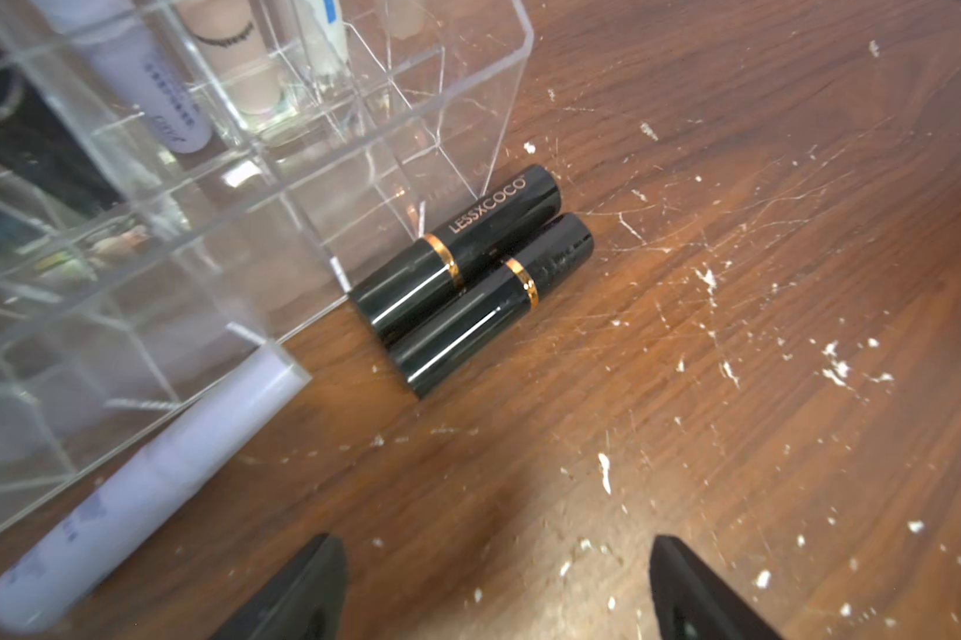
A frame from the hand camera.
**Question:** In this picture, how far from the camera is the black lipstick @ column 431, row 352?
**Answer:** 123mm

**Question:** How wide does the hand have to open to take the black lipstick @ column 431, row 352?
**Answer:** 17mm

**Question:** How long would the black lipstick @ column 431, row 352 be if I held it up to a ruler?
**Answer:** 80mm

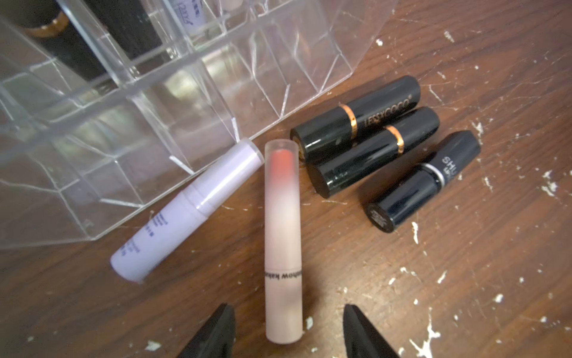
**Question:** In this picture, how far from the camera is the white tube @ column 189, row 209?
**Answer:** 96mm

**Question:** How wide does the hand have to open to take the white tube @ column 189, row 209?
**Answer:** 17mm

